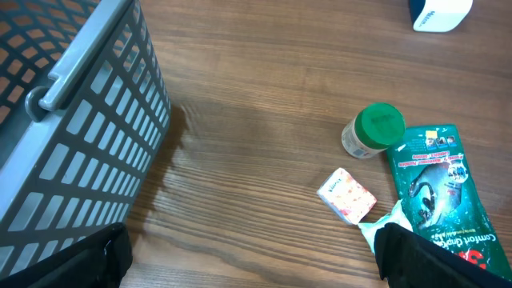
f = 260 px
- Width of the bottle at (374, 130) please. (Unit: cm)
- roughly 6.4 cm
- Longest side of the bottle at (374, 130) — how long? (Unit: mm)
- roughly 96 mm
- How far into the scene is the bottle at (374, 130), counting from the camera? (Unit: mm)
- roughly 367 mm
